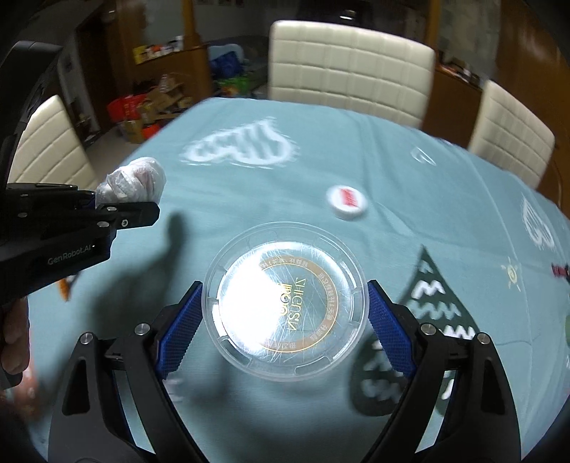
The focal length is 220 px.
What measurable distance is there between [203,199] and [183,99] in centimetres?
215.9

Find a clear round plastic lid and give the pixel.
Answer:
(283,302)

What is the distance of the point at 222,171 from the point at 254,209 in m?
0.081

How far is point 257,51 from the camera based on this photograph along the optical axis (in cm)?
333.5

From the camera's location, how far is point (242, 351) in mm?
98

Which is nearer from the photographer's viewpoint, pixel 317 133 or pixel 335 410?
pixel 335 410

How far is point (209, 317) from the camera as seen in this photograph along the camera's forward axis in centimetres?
10.8

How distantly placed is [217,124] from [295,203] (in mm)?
243

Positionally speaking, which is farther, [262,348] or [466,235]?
[466,235]

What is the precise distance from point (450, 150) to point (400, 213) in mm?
270

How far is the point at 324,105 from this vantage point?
1.577ft

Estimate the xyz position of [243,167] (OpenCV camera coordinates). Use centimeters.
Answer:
(-5.1, -7.7, 26.5)

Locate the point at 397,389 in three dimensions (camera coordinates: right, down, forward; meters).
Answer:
(0.083, 0.118, 0.113)

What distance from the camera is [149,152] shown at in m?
0.304

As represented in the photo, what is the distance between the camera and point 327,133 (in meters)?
0.325

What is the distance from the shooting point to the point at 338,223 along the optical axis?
0.210m

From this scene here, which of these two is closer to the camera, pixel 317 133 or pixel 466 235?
pixel 466 235

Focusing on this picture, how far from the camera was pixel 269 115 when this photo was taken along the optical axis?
1.206 feet
